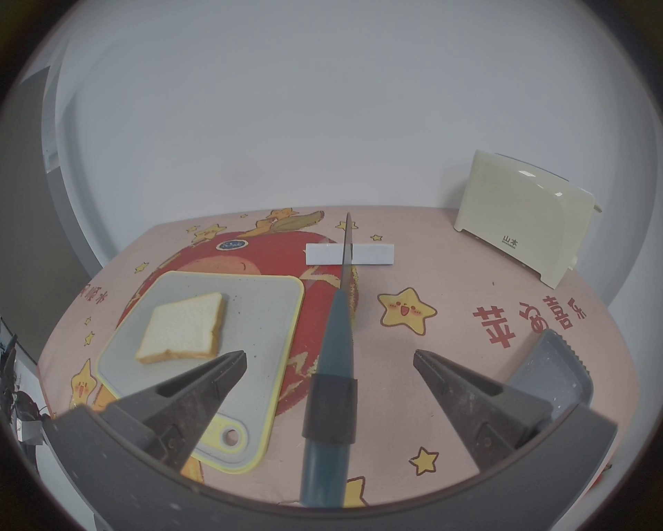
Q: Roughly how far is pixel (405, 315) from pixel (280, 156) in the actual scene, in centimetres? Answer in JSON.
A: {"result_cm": 40.0}
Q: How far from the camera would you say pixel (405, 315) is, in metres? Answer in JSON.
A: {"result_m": 0.172}
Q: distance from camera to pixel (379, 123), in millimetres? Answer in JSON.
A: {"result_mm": 308}
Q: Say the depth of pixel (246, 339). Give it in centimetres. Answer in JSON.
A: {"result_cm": 15.5}
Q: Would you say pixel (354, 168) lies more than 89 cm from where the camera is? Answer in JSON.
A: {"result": false}
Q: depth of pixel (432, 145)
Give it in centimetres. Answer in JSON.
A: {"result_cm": 32.1}
